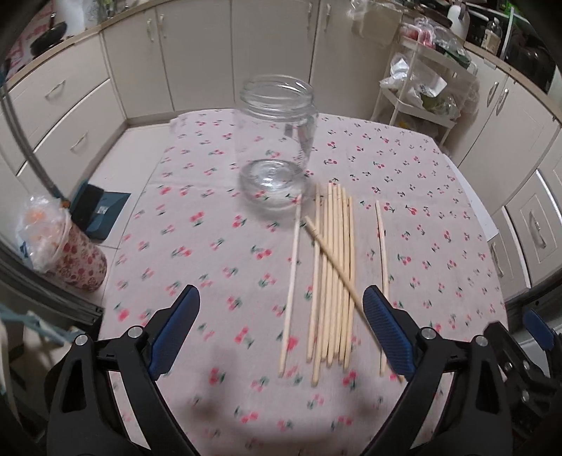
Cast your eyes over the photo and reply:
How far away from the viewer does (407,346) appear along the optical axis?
2.39 inches

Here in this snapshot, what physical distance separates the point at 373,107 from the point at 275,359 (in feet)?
3.816

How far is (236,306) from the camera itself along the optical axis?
0.579 feet

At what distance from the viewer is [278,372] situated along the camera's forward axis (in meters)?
0.147

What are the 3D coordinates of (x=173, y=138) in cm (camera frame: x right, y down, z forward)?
(-17.0, -14.5, 29.5)

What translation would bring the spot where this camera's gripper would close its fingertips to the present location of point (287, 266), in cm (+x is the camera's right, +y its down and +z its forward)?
(0.8, 0.1, 7.0)

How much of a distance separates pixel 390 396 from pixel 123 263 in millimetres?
294

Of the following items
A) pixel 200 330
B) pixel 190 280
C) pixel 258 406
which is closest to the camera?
pixel 258 406

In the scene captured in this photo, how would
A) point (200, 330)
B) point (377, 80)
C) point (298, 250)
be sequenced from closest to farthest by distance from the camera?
point (200, 330), point (298, 250), point (377, 80)

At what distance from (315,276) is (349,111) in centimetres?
107.5

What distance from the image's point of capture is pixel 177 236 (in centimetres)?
20.7

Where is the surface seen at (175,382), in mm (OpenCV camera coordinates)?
(-87, 129, 132)

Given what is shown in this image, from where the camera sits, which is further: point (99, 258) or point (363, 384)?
point (99, 258)

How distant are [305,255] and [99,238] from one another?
854 millimetres

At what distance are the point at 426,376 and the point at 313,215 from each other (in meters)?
0.201

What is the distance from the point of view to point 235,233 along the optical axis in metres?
0.215

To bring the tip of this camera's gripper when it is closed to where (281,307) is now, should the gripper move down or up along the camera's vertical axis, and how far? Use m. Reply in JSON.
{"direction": "down", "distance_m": 0.034}

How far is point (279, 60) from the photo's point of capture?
0.775m

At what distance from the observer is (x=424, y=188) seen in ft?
0.892

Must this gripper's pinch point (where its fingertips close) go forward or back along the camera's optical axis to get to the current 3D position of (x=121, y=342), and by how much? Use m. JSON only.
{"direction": "back", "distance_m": 0.074}

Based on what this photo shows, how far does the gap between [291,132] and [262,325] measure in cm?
16.9

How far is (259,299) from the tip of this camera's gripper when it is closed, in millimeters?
61

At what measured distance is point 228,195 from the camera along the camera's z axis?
9.46 inches

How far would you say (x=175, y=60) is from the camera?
29.04 inches

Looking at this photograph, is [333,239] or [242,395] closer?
[242,395]

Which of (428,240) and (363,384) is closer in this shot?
(363,384)

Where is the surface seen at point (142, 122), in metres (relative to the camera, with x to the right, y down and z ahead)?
(-0.876, -0.674, 1.058)
